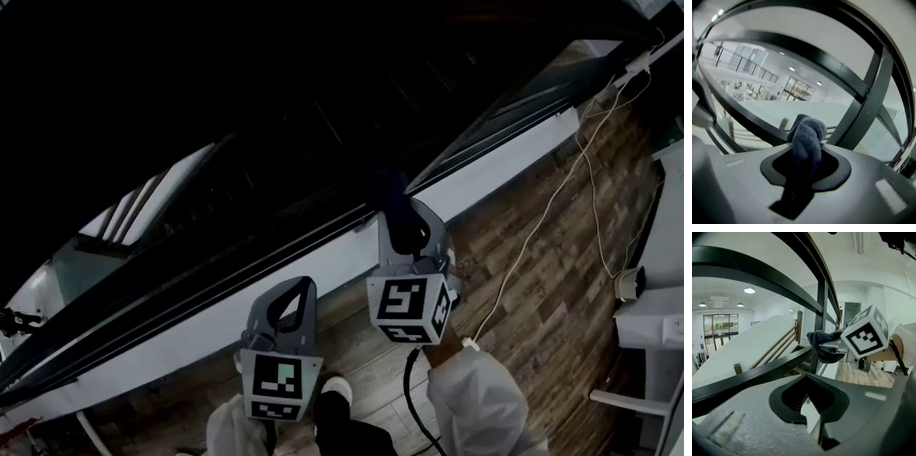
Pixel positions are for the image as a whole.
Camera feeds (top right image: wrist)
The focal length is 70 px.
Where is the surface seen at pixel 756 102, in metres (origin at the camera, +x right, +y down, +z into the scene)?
(-1.378, -0.277, 1.675)

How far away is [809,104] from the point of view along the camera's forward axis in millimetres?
1611

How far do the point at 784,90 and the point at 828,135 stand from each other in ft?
24.74

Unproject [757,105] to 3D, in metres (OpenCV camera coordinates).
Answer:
(-1.322, -0.177, 1.690)

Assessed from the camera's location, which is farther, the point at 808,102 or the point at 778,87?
the point at 778,87

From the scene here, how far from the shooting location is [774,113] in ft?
5.57

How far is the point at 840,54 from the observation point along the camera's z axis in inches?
96.74

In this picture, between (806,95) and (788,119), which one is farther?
(806,95)

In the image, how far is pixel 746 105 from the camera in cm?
171.6

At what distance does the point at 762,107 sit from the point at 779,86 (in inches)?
265.65

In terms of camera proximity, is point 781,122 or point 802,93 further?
point 802,93

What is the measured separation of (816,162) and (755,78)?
5.63 meters

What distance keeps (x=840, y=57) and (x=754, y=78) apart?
5.53m

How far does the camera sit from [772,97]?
7.48 m

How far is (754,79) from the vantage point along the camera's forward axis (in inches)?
149.20

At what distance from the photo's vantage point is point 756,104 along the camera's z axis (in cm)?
168.7

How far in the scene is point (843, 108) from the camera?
160.4 cm
